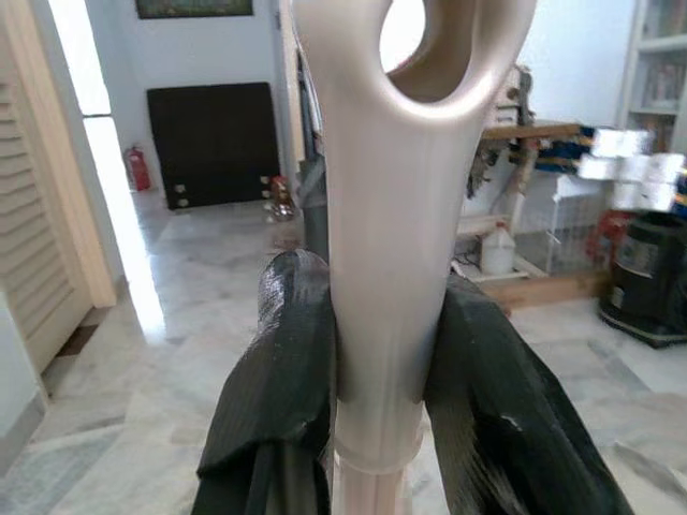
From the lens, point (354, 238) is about 2.7 in away.
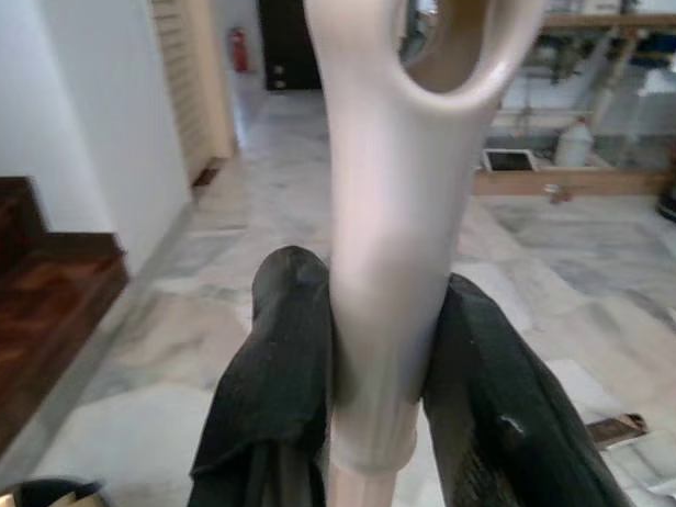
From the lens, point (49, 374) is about 37.3 in away.
